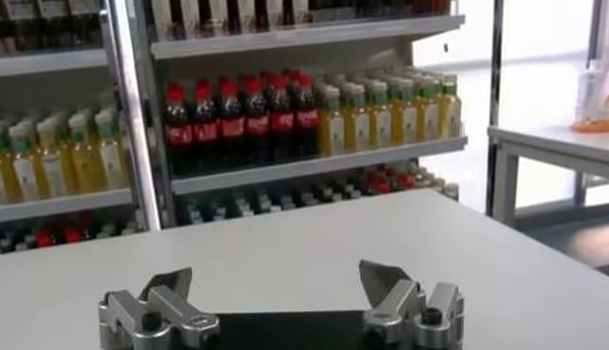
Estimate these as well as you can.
How far is the side table at (591, 148) to the orange-tinted cup at (598, 95)?
a. 19 centimetres b. 35 centimetres
Answer:
a. 19 centimetres
How far is the spot at (574, 252) to the spot at (388, 121)?
a. 134 centimetres b. 235 centimetres
Answer:
a. 134 centimetres
How far is the spot at (13, 336) to the spot at (531, 3)?
a. 1853 centimetres b. 451 centimetres c. 914 centimetres d. 222 centimetres
Answer:
d. 222 centimetres
